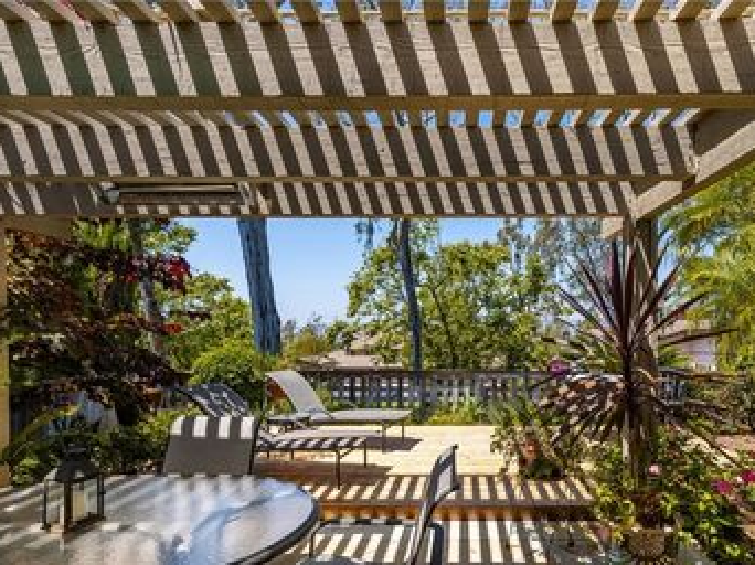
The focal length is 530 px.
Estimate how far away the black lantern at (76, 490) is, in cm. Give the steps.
Opposite edges: (72, 445), (72, 532)
Physical size ≈ 31.1 cm
Apparent size = 532 − 445 = 87 px
Depth = focal length × physical size / apparent size = 530 × 31.1 / 87 = 189.5 cm
